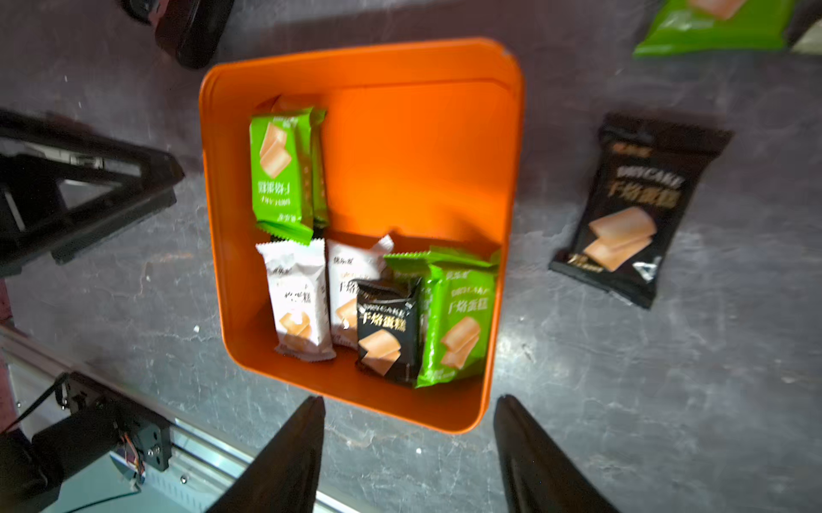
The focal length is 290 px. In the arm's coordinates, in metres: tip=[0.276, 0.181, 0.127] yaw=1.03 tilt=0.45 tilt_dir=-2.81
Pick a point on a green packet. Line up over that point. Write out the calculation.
Green packet: at (458, 293)
Spot straight below the gripper: (456, 318)
Offset right in the picture ≈ 0.001 m
Offset up in the picture ≈ 0.014 m
Picture right, in the arm's axes = (cos(yaw), sin(yaw)) = (cos(1.03), sin(1.03)) = (0.515, 0.857)
Picture up, in the arm's axes = (-sin(yaw), cos(yaw)) = (-0.857, 0.515)
Move = offset right * picture right + offset up * picture up = 0.001 * (0.515, 0.857) + 0.014 * (-0.857, 0.515) = (-0.011, 0.008) m
Target = tip + move = (0.276, 0.181) + (-0.011, 0.008) = (0.265, 0.189) m
Length of the move = sqrt((-0.011)^2 + 0.008^2) = 0.014 m
Lined up already (within 0.02 m)? 0.014 < 0.02, so yes
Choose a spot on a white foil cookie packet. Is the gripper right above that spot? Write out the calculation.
White foil cookie packet: at (295, 262)
Spot straight below the gripper: (456, 318)
Offset right in the picture ≈ -0.120 m
Offset up in the picture ≈ 0.021 m
Picture right, in the arm's axes = (cos(yaw), sin(yaw)) = (cos(1.03), sin(1.03)) = (0.515, 0.857)
Picture up, in the arm's axes = (-sin(yaw), cos(yaw)) = (-0.857, 0.515)
Move = offset right * picture right + offset up * picture up = -0.120 * (0.515, 0.857) + 0.021 * (-0.857, 0.515) = (-0.080, -0.092) m
Target = tip + move = (0.276, 0.181) + (-0.080, -0.092) = (0.196, 0.089) m
Length of the move = sqrt((-0.080)^2 + (-0.092)^2) = 0.122 m
Lined up (within 0.02 m)? 0.122 >= 0.02, so no
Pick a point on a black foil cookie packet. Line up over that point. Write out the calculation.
Black foil cookie packet: at (657, 155)
Spot straight below the gripper: (456, 318)
Offset right in the picture ≈ 0.093 m
Offset up in the picture ≈ 0.085 m
Picture right, in the arm's axes = (cos(yaw), sin(yaw)) = (cos(1.03), sin(1.03)) = (0.515, 0.857)
Picture up, in the arm's axes = (-sin(yaw), cos(yaw)) = (-0.857, 0.515)
Move = offset right * picture right + offset up * picture up = 0.093 * (0.515, 0.857) + 0.085 * (-0.857, 0.515) = (-0.025, 0.123) m
Target = tip + move = (0.276, 0.181) + (-0.025, 0.123) = (0.251, 0.304) m
Length of the move = sqrt((-0.025)^2 + 0.123^2) = 0.126 m
Lined up already (within 0.02 m)? 0.126 >= 0.02, so no
